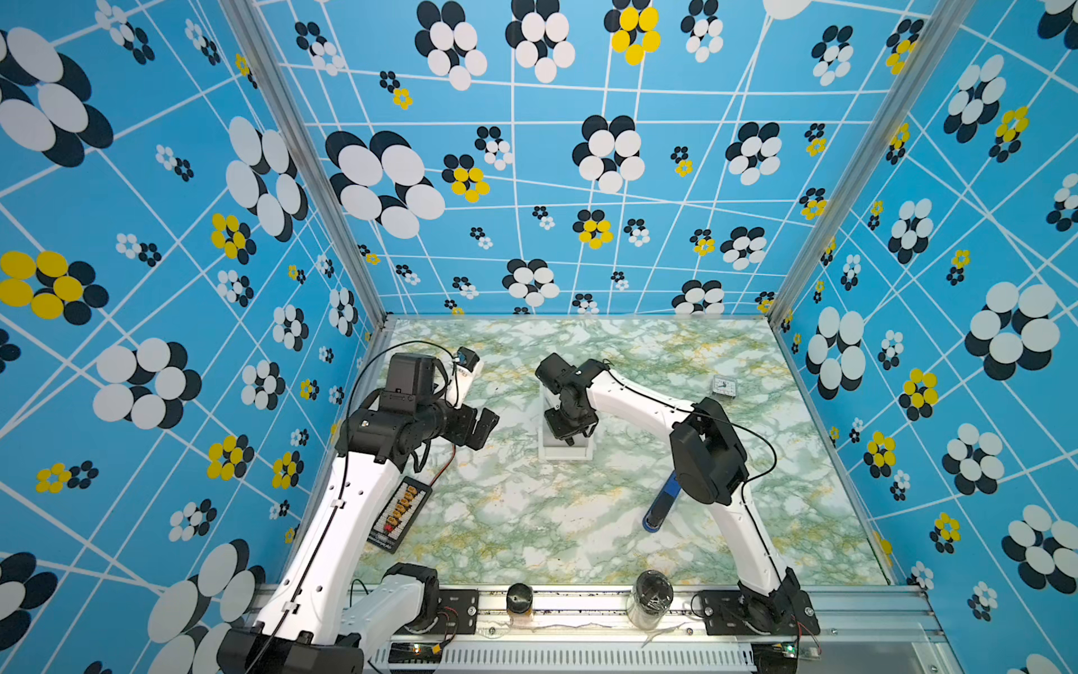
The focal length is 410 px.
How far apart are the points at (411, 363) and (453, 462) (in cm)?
45.7
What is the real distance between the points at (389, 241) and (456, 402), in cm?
63.5
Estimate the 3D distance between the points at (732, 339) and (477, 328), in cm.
72.9
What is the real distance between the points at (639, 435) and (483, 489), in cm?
38.1
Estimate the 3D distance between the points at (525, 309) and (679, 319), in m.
0.46
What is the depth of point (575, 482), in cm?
90.9
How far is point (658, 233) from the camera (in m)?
1.06
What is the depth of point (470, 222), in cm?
103.0
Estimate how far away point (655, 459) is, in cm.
94.6
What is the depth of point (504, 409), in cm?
102.8
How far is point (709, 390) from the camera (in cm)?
105.7
